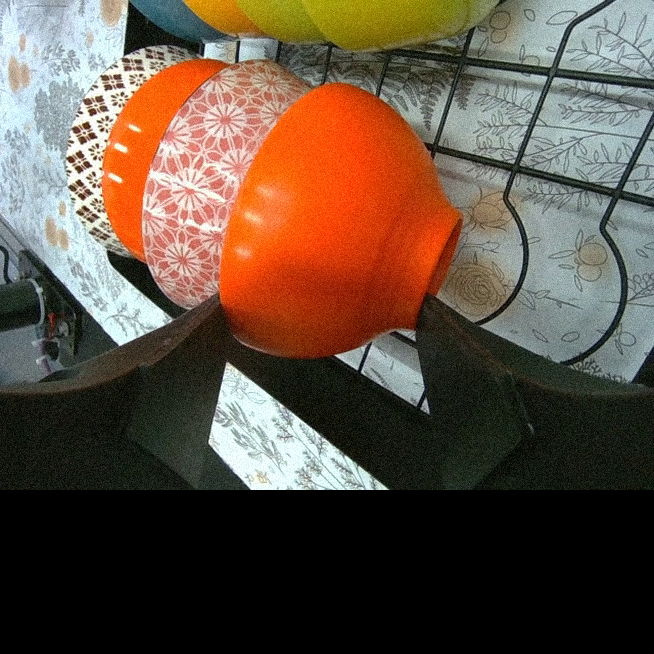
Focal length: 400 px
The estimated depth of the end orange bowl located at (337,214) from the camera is 11 cm.
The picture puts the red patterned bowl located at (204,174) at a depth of 13 cm.
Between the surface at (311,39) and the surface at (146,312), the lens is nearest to the surface at (311,39).
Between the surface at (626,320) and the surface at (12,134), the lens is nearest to the surface at (626,320).
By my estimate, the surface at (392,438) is 18 cm from the camera.
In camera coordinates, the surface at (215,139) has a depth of 13 cm.
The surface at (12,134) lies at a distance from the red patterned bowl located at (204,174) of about 61 cm.
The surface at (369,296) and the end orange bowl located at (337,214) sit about 3 cm from each other.
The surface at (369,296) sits 12 cm from the camera.
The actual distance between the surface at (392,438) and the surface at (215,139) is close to 15 cm.
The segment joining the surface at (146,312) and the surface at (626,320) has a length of 38 cm.
